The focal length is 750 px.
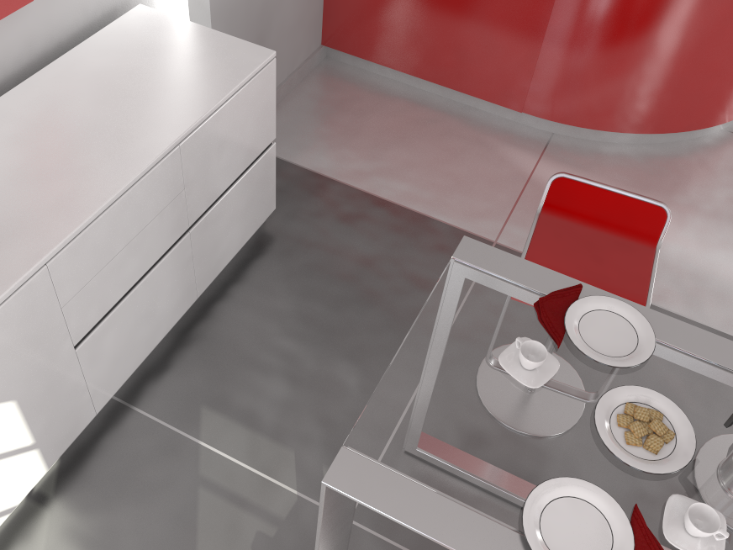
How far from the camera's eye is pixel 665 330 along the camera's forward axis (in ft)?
5.97

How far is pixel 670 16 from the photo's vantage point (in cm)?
342

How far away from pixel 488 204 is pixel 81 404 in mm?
2057

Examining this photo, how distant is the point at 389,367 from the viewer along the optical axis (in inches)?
65.9

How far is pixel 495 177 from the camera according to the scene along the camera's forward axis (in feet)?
12.2

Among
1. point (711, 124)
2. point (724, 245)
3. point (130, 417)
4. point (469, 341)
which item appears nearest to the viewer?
point (469, 341)

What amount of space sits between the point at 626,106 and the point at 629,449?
262 centimetres

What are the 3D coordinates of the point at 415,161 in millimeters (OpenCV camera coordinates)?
(246, -572, 3748)

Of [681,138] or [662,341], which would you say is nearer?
[662,341]

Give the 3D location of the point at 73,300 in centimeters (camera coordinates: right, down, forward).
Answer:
(-85, 7, 215)

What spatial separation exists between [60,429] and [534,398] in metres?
1.53

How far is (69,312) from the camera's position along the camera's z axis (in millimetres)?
2150

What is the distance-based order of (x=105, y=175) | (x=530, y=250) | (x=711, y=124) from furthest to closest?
(x=711, y=124), (x=530, y=250), (x=105, y=175)

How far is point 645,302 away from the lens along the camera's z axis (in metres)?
2.23

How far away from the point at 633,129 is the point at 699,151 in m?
0.43

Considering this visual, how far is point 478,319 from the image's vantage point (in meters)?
1.79

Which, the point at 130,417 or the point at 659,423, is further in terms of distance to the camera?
the point at 130,417

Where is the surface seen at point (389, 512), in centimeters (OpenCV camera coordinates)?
(4, 46, 145)

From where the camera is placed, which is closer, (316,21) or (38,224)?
(38,224)

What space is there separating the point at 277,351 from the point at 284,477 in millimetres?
530

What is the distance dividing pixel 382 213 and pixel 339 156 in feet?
1.47

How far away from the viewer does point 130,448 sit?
2563mm

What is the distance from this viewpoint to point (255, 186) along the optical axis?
9.86 ft
